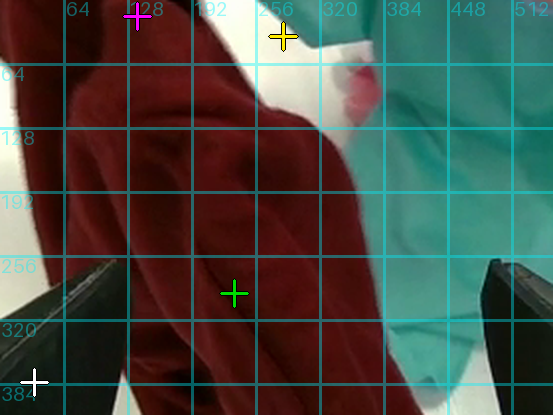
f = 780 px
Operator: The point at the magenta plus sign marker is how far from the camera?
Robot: Around 16.8 centimeters
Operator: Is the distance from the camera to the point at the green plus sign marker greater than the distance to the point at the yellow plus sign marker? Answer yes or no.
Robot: No
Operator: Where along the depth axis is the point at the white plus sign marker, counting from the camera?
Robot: Around 10.2 centimeters
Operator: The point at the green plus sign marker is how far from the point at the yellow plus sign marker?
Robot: Around 50.0 centimeters
